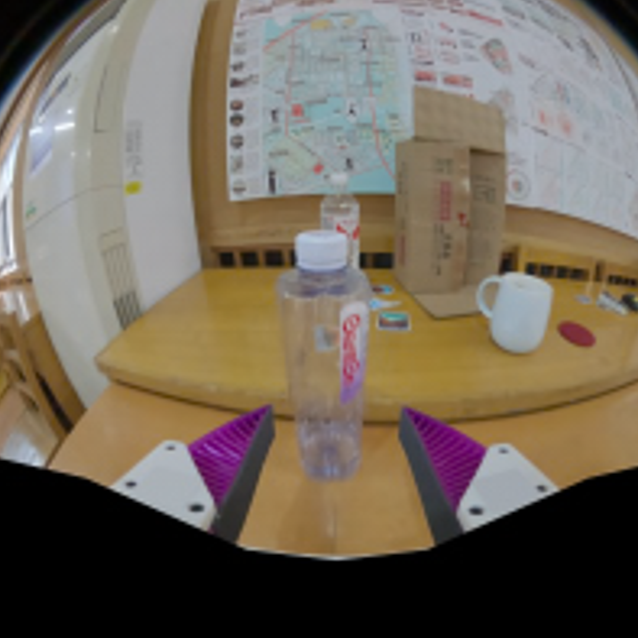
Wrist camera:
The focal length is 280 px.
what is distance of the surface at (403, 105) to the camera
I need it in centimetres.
52.2 cm
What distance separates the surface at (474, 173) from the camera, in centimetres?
44.6 cm
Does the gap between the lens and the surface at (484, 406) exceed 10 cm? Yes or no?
yes
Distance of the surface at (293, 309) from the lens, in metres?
0.168 m
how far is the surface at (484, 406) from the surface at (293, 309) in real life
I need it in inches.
10.4 in
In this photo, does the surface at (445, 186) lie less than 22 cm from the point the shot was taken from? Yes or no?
no
